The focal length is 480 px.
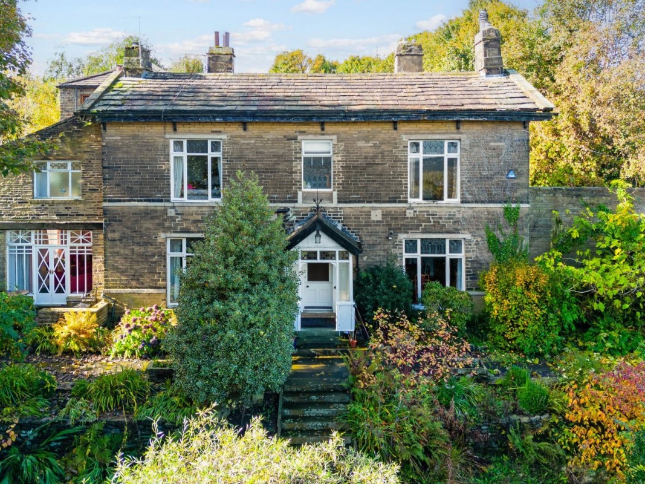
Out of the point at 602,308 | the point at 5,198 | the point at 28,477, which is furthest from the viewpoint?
the point at 5,198

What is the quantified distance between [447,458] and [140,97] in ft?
43.2

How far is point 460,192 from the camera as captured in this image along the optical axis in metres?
14.6

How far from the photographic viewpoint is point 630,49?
20.3 m

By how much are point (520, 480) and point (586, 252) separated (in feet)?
24.2

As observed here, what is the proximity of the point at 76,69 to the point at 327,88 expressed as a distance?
40547 millimetres

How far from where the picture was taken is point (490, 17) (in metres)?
32.2

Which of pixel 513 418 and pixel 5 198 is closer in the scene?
pixel 513 418

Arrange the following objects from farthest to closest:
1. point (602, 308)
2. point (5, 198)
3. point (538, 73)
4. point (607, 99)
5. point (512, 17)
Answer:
point (512, 17) → point (538, 73) → point (607, 99) → point (5, 198) → point (602, 308)

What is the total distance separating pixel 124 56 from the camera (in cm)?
1657

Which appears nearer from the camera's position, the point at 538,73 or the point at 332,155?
the point at 332,155

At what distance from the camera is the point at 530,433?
10.0 m

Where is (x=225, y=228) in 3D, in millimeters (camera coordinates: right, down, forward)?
(-2041, -273, 9991)

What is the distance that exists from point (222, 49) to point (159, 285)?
917 centimetres

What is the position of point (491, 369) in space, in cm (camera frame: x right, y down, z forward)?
(423, 321, 1201)

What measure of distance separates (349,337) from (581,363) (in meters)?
5.74

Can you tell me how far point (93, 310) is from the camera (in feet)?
45.0

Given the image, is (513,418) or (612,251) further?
(612,251)

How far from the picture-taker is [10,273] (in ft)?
54.5

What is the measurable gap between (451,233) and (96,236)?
468 inches

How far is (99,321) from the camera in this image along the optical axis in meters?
14.0

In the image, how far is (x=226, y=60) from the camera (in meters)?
17.8

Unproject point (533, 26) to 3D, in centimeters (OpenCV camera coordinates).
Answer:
(1071, -1091, 2434)
